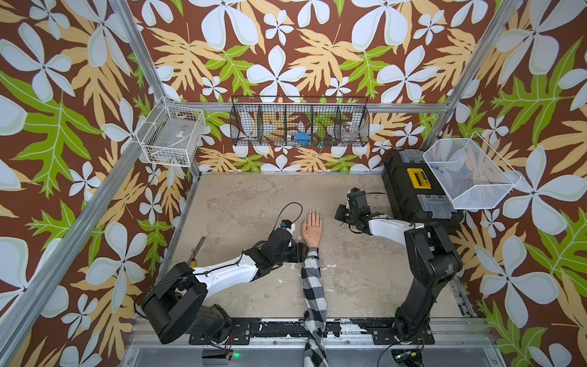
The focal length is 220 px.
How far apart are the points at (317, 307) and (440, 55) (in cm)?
100.5
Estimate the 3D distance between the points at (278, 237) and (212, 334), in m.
0.321
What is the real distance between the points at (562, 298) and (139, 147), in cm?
126.1
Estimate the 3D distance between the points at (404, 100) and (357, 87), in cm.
21.9
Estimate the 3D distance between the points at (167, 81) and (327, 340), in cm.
112.4
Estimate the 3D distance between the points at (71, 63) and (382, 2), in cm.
87.8
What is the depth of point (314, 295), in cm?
79.8
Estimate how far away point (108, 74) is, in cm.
66.8
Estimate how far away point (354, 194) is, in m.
0.789
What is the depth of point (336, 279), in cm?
87.7
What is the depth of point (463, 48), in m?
0.800
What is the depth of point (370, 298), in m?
0.835
